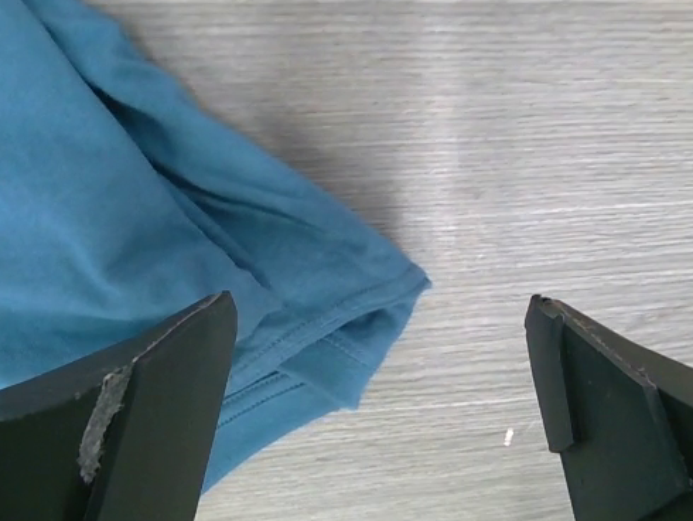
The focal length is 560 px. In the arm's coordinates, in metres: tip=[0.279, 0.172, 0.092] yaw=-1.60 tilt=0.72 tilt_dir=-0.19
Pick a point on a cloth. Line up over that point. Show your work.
Cloth: pixel (102, 205)
Spot straight below the gripper: (362, 269)
Offset right in the picture ≈ -0.086 m
Offset up in the picture ≈ 0.025 m
Picture right, in the arm's axes = (cos(yaw), sin(yaw)) = (cos(-1.60), sin(-1.60)) = (-0.029, -1.000)
Picture up, in the arm's axes = (-sin(yaw), cos(yaw)) = (1.000, -0.029)
Move = offset right × picture right + offset up × picture up = -0.086 × (-0.029, -1.000) + 0.025 × (1.000, -0.029) = (0.027, 0.085) m
Target = tip + move = (0.279, 0.172) + (0.027, 0.085) = (0.306, 0.257) m
Length of the move = √(0.027² + 0.085²) = 0.089 m
Lined up to begin with (within 0.02 m)? 0.089 ≥ 0.02, so no
